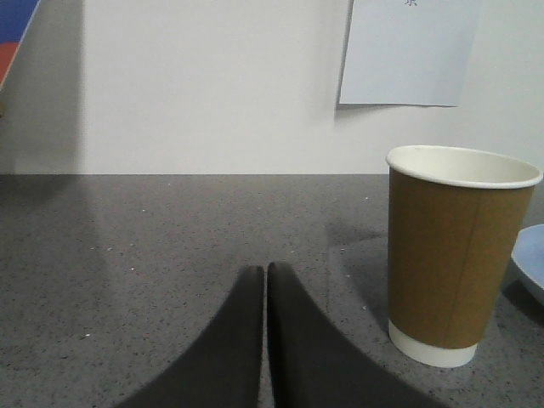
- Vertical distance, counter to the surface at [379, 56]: 18.8 centimeters.
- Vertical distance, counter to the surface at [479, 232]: 10.0 centimeters.
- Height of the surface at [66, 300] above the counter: 0.0 centimeters.
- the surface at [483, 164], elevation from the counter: 12.1 centimeters.
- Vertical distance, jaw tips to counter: 12.7 centimeters.
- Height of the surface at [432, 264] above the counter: 7.4 centimeters.
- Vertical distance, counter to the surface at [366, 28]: 22.6 centimeters.
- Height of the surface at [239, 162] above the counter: 2.0 centimeters.
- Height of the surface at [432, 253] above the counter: 8.1 centimeters.
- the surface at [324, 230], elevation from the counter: 0.0 centimeters.
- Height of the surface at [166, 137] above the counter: 6.1 centimeters.
